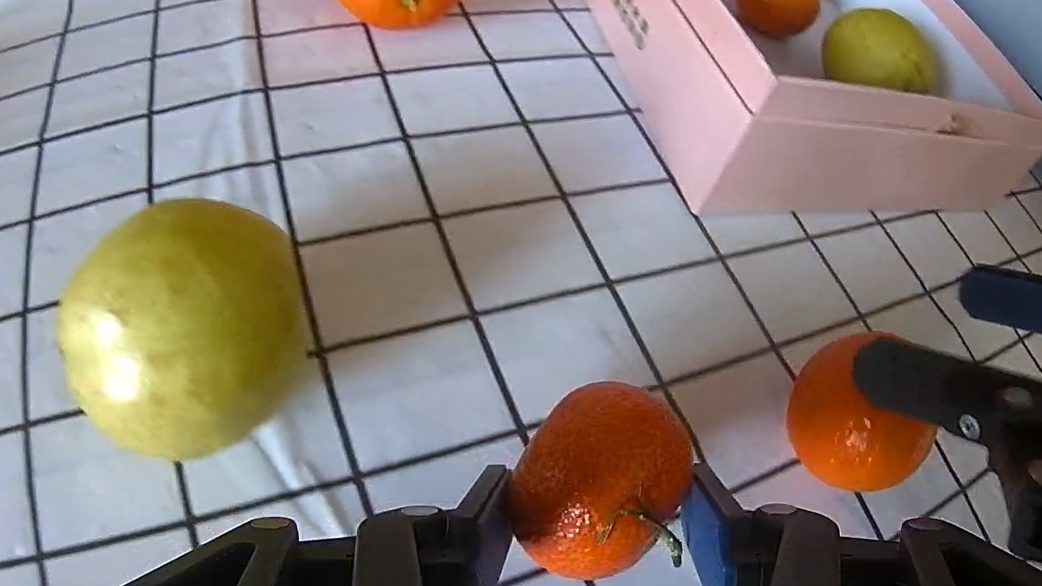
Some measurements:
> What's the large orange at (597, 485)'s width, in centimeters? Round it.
3
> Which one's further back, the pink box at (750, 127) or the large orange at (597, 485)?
pink box
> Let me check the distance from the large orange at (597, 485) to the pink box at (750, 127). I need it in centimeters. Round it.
14
